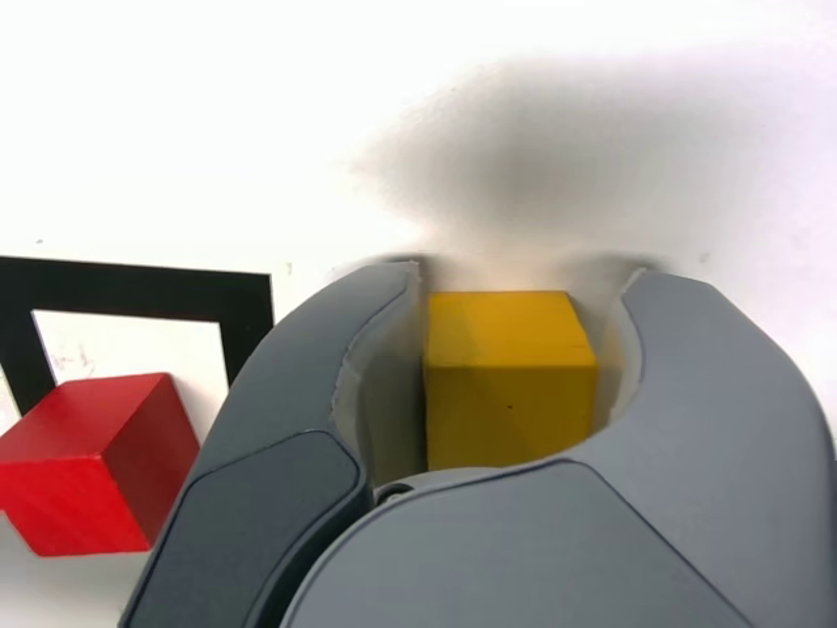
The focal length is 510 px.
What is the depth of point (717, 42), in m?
0.119
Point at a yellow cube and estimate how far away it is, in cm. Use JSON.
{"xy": [510, 360], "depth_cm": 12.1}
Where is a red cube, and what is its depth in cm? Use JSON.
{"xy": [94, 465], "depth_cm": 13.8}
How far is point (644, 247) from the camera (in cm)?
14.3
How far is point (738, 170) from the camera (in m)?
0.132
